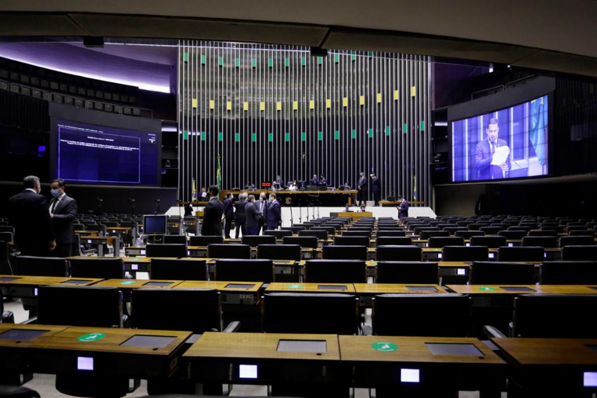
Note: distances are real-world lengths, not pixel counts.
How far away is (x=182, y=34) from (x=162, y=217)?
5574 millimetres

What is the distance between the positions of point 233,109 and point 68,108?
837 centimetres

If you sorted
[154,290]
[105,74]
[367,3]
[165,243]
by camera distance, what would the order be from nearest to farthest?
[154,290]
[367,3]
[165,243]
[105,74]

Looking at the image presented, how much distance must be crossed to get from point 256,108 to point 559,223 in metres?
16.4

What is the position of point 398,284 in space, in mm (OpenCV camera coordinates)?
(767, 659, 3178)

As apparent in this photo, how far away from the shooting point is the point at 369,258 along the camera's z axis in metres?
5.60

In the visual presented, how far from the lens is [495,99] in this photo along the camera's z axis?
16734mm

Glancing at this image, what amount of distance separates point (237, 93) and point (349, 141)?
22.2 ft

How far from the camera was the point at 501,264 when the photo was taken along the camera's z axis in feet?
11.8

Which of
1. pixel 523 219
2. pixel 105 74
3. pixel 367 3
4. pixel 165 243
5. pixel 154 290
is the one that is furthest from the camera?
pixel 105 74

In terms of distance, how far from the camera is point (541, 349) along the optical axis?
164 centimetres

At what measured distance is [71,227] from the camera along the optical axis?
5555 mm

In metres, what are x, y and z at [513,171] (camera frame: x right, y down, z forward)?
(8.06, -1.03, 15.56)

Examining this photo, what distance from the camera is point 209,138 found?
73.9ft

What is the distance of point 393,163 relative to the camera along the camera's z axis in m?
21.8

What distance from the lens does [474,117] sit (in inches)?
701

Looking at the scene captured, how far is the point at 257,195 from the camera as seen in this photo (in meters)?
18.2

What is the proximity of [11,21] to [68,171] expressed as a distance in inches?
599

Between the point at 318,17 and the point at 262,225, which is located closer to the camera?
the point at 318,17

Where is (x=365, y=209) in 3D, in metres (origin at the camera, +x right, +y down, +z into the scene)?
(2.73, 0.42, 17.02)

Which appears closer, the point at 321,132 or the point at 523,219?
the point at 523,219

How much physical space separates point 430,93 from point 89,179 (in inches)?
649

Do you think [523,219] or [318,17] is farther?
[523,219]
